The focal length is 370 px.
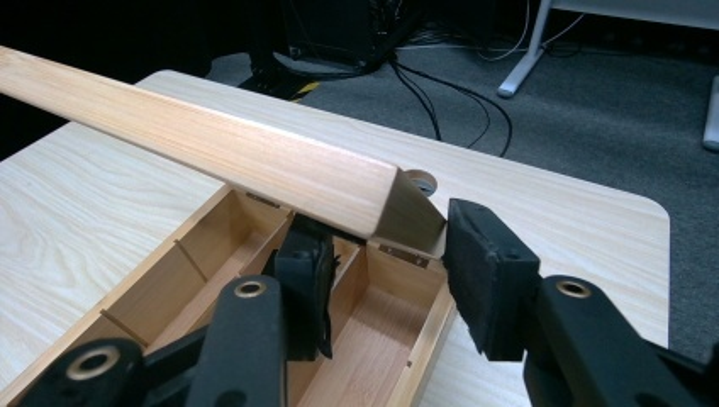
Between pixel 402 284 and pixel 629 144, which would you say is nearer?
pixel 402 284

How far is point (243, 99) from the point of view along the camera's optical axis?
22.96 inches

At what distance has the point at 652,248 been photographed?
346 millimetres

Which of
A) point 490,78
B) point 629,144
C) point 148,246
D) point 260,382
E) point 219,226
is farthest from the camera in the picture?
point 490,78

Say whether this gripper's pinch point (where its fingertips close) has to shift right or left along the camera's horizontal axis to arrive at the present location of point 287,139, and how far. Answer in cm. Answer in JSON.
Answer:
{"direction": "left", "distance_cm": 2.4}

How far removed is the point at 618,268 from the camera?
335mm

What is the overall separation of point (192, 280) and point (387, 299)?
0.576 ft

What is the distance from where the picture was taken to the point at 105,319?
266 mm

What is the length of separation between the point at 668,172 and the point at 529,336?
5.004 ft

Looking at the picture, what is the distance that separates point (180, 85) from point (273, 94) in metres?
1.087

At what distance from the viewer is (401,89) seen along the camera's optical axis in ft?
5.496

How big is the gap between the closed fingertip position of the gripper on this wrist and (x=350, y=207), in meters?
0.045

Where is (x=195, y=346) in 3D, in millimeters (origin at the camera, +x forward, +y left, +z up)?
(65, 29, -26)

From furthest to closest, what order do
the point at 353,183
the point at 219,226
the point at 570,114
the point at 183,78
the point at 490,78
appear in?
the point at 490,78 → the point at 570,114 → the point at 183,78 → the point at 219,226 → the point at 353,183

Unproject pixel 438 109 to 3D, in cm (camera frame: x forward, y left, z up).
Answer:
(154.9, -33.4, 39.4)

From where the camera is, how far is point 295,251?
0.075 metres

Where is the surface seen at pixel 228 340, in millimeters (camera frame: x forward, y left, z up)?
(56, 20, -21)

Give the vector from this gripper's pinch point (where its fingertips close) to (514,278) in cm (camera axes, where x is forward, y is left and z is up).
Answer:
(-4.2, -2.1, -0.8)

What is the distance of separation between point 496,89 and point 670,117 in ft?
2.137

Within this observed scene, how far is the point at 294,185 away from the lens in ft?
0.243

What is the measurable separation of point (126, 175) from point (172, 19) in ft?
4.120

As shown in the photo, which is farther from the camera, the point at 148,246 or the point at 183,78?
the point at 183,78

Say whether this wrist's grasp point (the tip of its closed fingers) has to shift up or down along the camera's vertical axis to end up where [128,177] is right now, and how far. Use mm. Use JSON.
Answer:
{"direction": "up", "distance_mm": 40}

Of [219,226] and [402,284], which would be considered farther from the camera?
[219,226]

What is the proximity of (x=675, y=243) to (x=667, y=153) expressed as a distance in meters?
0.410

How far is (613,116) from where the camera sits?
1428mm

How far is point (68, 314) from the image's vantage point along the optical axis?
0.349 metres
